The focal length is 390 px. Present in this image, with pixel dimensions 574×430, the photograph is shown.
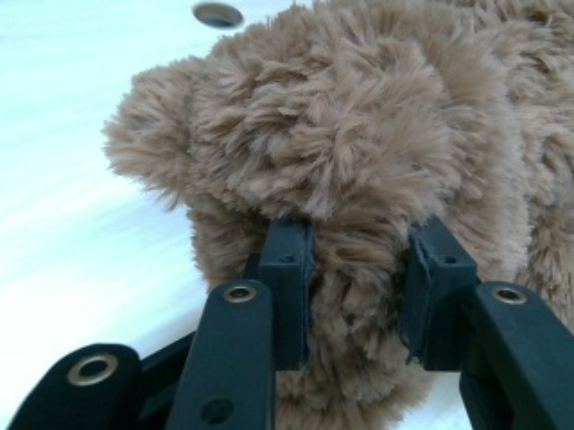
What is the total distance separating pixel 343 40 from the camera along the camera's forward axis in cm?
10.4

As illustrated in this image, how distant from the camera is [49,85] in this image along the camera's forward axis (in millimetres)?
300

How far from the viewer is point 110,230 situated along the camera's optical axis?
0.240 m

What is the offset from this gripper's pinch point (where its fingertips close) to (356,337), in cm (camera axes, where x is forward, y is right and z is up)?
(-1.6, -0.1, -2.3)

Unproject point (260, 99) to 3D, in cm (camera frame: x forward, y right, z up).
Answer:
(9.8, -0.6, 2.9)

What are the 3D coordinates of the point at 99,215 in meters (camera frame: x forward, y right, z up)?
(0.244, -0.113, -0.001)

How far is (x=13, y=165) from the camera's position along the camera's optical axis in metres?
0.254

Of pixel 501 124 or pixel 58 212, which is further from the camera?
pixel 58 212

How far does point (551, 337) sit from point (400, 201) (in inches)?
1.69

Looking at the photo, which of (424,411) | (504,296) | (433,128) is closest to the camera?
(504,296)

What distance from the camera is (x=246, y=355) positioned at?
0.190 feet

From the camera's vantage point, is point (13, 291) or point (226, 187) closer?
point (226, 187)

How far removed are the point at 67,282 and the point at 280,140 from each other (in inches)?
6.96

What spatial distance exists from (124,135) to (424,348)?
0.104 meters

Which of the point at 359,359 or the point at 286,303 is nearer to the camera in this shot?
the point at 286,303

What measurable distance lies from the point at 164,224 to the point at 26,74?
0.555 ft

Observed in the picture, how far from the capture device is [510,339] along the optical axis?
0.056 meters

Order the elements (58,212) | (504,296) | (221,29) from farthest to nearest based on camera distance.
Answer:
(221,29) > (58,212) > (504,296)

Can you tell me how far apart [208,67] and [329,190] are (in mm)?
54

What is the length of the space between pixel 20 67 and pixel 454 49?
1.052 feet

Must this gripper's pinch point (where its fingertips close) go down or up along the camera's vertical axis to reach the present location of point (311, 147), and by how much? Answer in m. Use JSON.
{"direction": "up", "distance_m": 0.023}

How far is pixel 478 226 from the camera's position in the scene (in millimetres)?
102

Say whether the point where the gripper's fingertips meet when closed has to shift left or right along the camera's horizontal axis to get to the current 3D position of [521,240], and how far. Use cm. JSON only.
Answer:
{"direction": "right", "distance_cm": 5.0}

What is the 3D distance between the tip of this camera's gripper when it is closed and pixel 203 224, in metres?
0.043

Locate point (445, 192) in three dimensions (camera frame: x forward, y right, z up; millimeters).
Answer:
(95, 40, 6)

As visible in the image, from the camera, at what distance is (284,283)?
7.8 cm

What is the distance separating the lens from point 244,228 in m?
0.111
